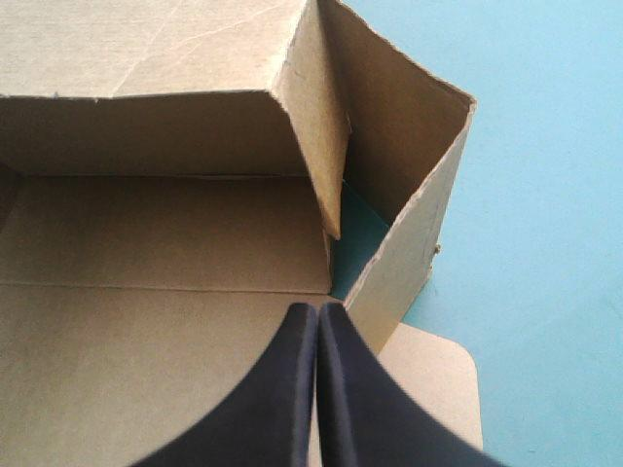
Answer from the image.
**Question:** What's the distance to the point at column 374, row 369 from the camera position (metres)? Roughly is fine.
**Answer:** 0.09 metres.

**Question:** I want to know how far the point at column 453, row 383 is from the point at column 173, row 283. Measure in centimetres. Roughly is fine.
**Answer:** Best guess: 21 centimetres.

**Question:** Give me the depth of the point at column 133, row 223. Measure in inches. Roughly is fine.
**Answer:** It's roughly 15 inches from the lens.

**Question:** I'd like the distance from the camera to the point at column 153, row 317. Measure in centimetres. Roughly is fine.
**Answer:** Somewhere near 35 centimetres.

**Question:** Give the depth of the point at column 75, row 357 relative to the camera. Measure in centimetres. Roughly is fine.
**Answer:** Maybe 34 centimetres.

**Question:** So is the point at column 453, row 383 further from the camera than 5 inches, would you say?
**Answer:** Yes

